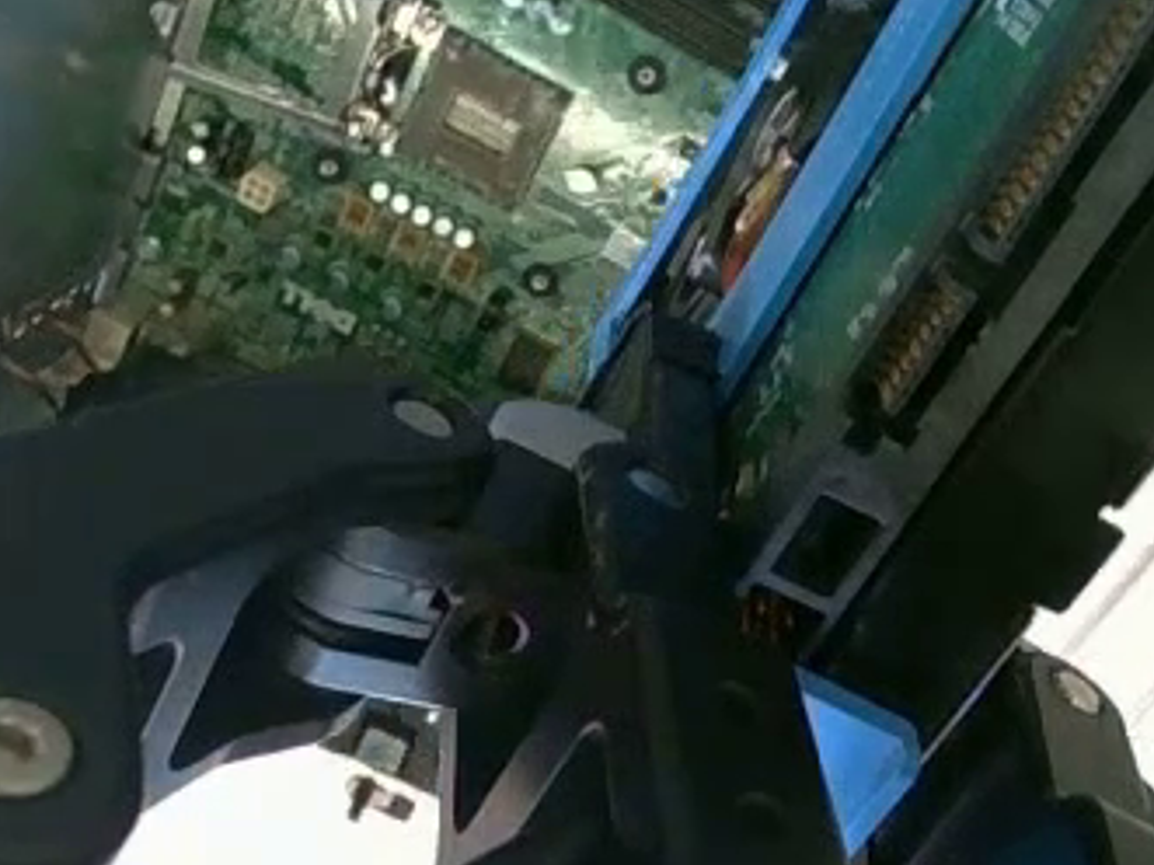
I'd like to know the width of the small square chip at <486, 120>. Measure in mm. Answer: roughly 41 mm
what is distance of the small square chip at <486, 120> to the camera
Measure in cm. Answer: Its depth is about 42.3 cm.
